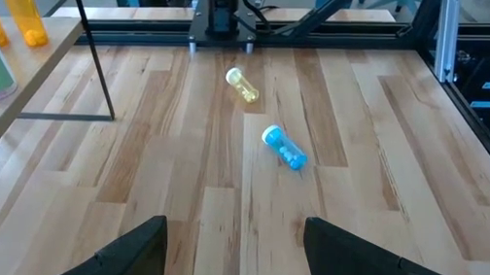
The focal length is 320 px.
Question: With a dark bar growing down from the image's top, would the small blue bottle at pixel column 274, row 137 stay uncovered longer than the small yellow bottle at pixel column 235, row 78?
Answer: Yes.

Question: Which sideways error, left or right from the camera's view, does the gripper have when the small blue bottle at pixel column 274, row 137 is the reference?
Answer: Left.

